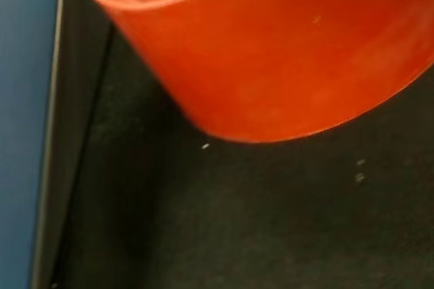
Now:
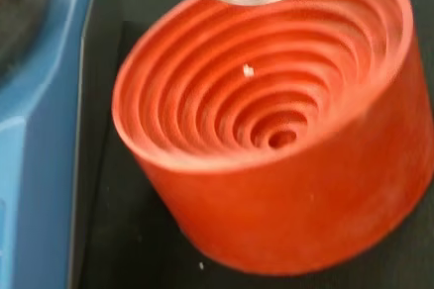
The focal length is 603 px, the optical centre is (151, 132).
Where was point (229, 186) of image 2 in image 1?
[208, 15]
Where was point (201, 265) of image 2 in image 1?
[206, 146]
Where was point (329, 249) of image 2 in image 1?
[350, 95]
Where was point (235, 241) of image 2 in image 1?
[234, 101]
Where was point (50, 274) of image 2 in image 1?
[17, 153]
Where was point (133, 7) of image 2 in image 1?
out of view
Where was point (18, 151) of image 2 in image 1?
out of view
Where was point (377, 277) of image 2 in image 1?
[412, 120]
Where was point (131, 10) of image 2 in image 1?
out of view
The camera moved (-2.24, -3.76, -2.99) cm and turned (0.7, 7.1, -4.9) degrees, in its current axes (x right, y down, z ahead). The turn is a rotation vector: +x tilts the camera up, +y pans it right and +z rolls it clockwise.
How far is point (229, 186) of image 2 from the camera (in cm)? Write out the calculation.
Same point in image 1: (208, 15)
Lens distortion: small
Corrected for the turn = (208, 15) rotated by (-0.7, -7.1, 4.9) degrees = (143, 25)
Shift in y = 25 − 186 = -161 px
Pixels from centre = 25 − 132 = -107 px
Depth = (focal length × move down − pixels from centre × move ahead) / shift = (603 × (-3.76) − (-107) × (-2.99)) / (-161) = (-2267.28 − 319.93) / (-161) = -2587.21 / (-161) = 16.1 cm
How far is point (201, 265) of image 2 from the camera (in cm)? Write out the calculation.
Same point in image 1: (206, 146)
Lens distortion: small
Corrected for the turn = (206, 146) rotated by (-0.7, -7.1, 4.9) degrees = (130, 155)
Shift in y = 155 − 265 = -110 px
Pixels from centre = 155 − 132 = 23 px
Depth = (focal length × move down − pixels from centre × move ahead) / shift = (603 × (-3.76) − 23 × (-2.99)) / (-110) = (-2267.28 − (-68.77)) / (-110) = -2198.51 / (-110) = 20.0 cm
